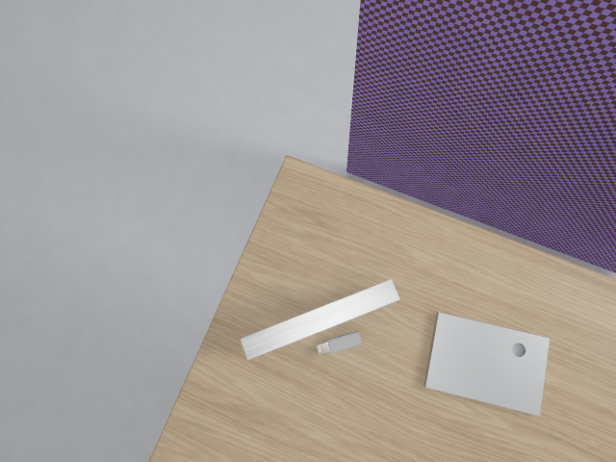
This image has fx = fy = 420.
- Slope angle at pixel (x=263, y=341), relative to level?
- 0°
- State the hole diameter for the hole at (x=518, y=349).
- 1.6 centimetres
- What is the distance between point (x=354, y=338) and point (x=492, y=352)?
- 16.0 centimetres
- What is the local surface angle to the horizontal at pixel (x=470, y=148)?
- 90°
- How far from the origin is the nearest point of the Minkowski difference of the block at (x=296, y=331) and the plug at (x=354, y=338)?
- 1.4 centimetres
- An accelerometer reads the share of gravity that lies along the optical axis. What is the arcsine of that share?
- 78°
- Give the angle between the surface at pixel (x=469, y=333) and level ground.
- 0°
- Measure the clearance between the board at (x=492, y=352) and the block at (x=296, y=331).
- 6.3 centimetres
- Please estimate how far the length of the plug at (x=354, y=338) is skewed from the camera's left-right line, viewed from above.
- 16°
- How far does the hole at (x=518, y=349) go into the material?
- 0.8 centimetres
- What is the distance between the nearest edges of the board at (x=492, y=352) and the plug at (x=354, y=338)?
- 8.1 centimetres
